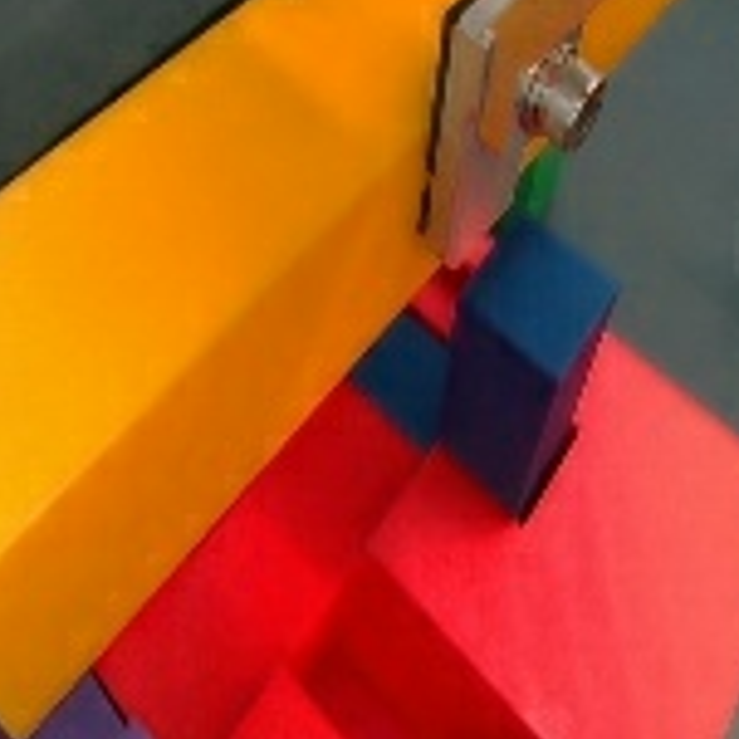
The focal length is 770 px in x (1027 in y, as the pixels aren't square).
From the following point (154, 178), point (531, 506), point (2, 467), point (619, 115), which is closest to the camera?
point (2, 467)

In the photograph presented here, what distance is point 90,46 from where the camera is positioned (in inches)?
14.35

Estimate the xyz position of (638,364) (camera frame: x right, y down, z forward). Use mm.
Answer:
(88, -2, 256)

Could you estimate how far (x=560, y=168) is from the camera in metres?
0.37

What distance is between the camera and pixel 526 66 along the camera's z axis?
0.11 m

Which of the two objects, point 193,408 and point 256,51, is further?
point 256,51

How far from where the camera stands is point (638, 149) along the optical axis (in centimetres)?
38.1

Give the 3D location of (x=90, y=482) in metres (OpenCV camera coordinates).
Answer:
(-0.034, 0.010, 0.092)

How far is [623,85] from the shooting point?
40.3 cm

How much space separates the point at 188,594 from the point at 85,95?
0.22m

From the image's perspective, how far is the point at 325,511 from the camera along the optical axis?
23.9cm

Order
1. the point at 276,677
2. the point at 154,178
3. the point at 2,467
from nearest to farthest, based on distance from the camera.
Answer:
the point at 2,467, the point at 154,178, the point at 276,677

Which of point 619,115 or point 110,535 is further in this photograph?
point 619,115

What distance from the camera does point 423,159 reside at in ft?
0.40

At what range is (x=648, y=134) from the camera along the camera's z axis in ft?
1.27

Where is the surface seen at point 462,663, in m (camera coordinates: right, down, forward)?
(0.025, 0.060, 0.216)

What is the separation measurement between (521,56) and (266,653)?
15.3cm

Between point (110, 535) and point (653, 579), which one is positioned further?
point (653, 579)

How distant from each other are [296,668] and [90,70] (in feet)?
0.82

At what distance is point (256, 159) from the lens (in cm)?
11.4

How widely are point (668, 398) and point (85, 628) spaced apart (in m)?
0.20

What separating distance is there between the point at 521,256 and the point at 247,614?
4.25 inches

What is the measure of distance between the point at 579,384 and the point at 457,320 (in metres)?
0.04
